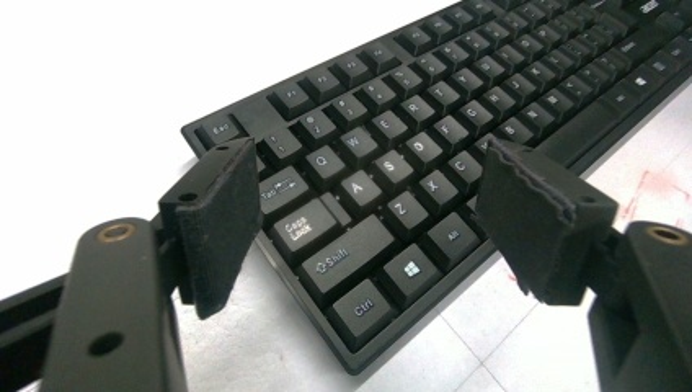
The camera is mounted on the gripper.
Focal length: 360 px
depth at the spot at pixel (407, 289) ... 13 centimetres
the black keyboard at (425, 123) depth value ... 17 centimetres
camera-to-spot at pixel (323, 66) distance ... 19 centimetres
the spot at pixel (487, 368) depth (from camera) ... 14 centimetres
the spot at pixel (560, 75) depth ... 20 centimetres
estimated depth of the spot at pixel (565, 245) ... 8 centimetres
distance from camera to the spot at pixel (299, 374) ... 13 centimetres
viewer distance to the spot at pixel (217, 242) ... 8 centimetres
